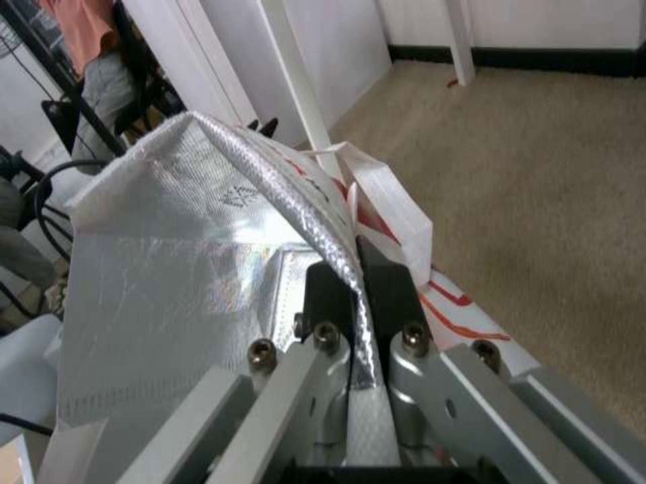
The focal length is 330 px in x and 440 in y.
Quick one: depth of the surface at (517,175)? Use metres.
I'd estimate 0.737 metres.
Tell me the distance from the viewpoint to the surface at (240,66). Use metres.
1.210 metres from the camera.
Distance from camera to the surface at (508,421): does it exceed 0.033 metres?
Yes
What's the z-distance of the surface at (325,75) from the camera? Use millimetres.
Close to 1305 millimetres.
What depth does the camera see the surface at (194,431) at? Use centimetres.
It's roughly 6.8 centimetres from the lens.
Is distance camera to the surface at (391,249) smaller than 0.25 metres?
Yes
